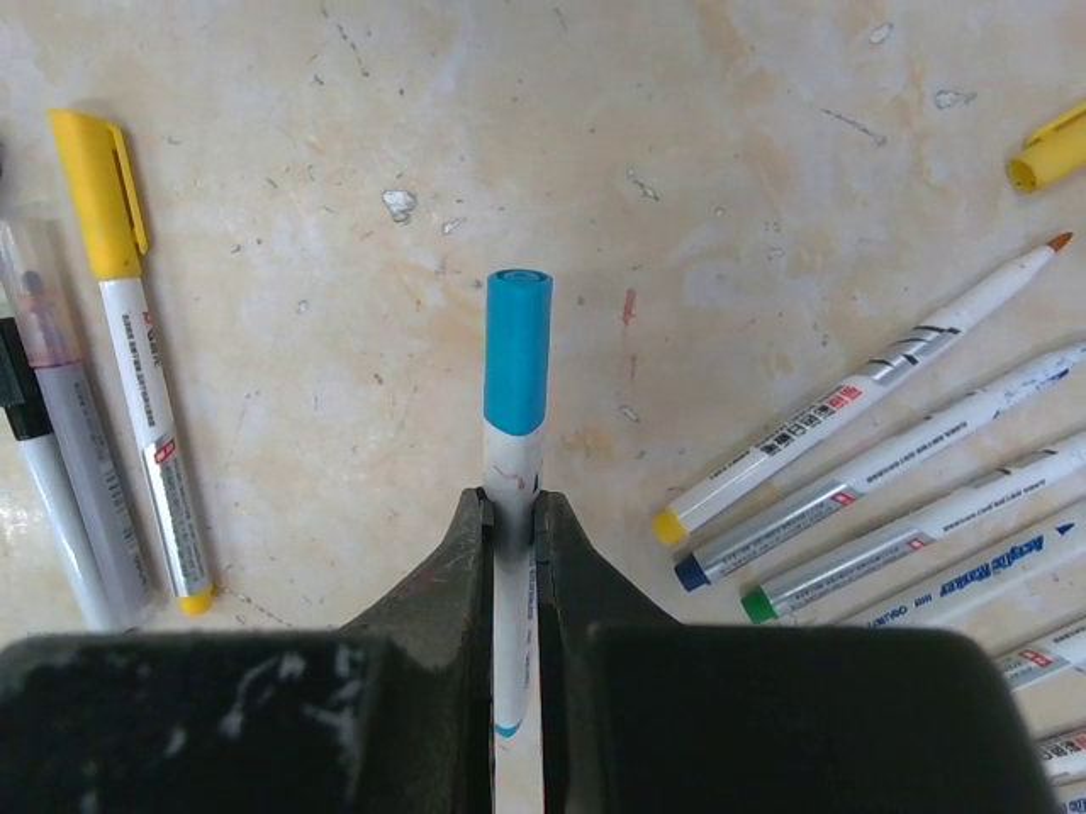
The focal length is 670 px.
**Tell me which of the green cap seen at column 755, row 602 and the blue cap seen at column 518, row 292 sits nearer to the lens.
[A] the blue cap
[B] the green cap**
A

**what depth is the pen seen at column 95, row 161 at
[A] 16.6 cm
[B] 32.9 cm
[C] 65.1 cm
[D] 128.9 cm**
A

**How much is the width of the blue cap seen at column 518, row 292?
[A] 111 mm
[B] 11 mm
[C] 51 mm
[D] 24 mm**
B

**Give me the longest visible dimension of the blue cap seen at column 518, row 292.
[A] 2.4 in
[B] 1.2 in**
B

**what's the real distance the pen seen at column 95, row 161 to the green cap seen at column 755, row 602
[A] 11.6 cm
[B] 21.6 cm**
B

